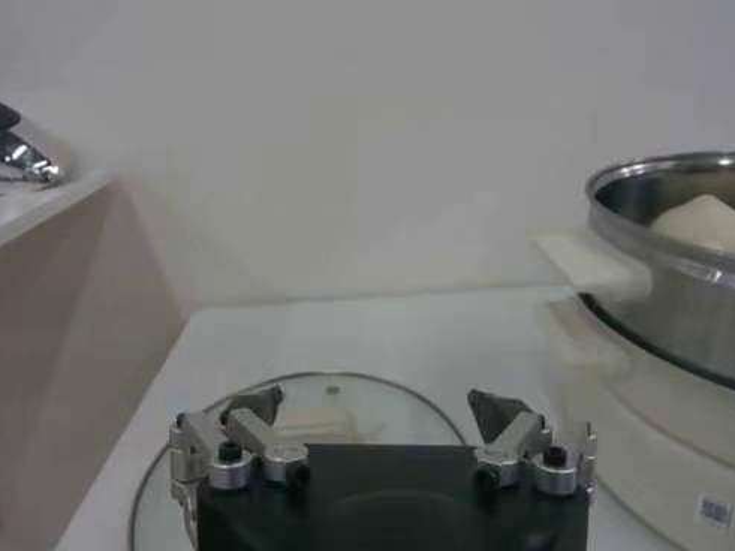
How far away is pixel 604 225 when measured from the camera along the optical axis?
12.71 inches

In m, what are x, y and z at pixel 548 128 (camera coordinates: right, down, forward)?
(0.226, -0.184, 0.617)

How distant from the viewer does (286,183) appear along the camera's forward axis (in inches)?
25.17

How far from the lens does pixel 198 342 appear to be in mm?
618

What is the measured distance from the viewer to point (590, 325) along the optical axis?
0.346m

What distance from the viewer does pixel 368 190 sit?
2.121 feet

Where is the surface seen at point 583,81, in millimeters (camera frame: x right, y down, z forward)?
(259, -233, 595)

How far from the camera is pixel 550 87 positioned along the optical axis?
1.957ft

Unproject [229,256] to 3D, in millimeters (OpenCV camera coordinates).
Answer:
(-191, -26, 680)

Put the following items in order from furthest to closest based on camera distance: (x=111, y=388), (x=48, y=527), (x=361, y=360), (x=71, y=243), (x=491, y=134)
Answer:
1. (x=48, y=527)
2. (x=111, y=388)
3. (x=71, y=243)
4. (x=491, y=134)
5. (x=361, y=360)

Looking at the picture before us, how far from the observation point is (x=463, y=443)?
0.434 metres

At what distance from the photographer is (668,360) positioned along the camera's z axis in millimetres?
289

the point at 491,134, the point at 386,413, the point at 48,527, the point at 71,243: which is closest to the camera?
the point at 386,413

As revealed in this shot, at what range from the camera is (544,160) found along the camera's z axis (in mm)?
634

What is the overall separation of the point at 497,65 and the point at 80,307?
0.657 m

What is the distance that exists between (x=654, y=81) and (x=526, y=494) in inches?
24.37

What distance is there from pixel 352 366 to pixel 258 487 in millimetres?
416

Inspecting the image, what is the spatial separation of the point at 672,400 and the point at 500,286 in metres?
0.408

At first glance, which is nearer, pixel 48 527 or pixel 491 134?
pixel 491 134

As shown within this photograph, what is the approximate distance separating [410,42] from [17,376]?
75.7 cm

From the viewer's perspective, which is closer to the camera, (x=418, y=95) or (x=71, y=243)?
(x=418, y=95)

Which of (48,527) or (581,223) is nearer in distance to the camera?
(581,223)

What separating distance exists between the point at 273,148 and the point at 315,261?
16.1 centimetres
